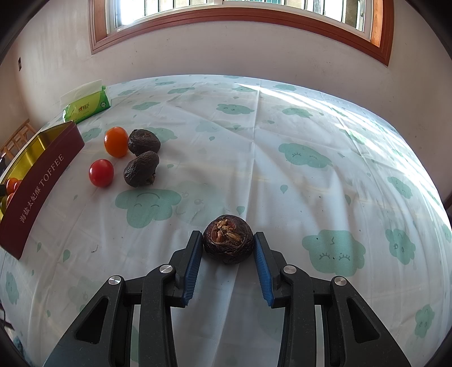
Looking from the camera, where would a wedge on the small orange fruit located at (116, 141) stop it from drifting sideways into the dark brown wrinkled fruit located at (228, 242), right or left? Answer: Right
To keep the small red tomato located at (101, 173) from colliding with the dark brown wrinkled fruit located at (228, 242), which sideways direction in the image should it not be moved, left or right? Answer: Right
When handing tools across in bottom-to-top image order, which of the dark brown wrinkled fruit located at (228, 242) or the small red tomato located at (101, 173) passes over last? Answer: The small red tomato
Pulled directly away from the camera, would the dark brown wrinkled fruit located at (228, 242) lead the way ahead of the small orange fruit located at (116, 141)? Answer: No
To stretch a string straight from the camera to one object, which needs the shorter string, the dark brown wrinkled fruit located at (228, 242) or the small orange fruit located at (116, 141)? Answer: The dark brown wrinkled fruit
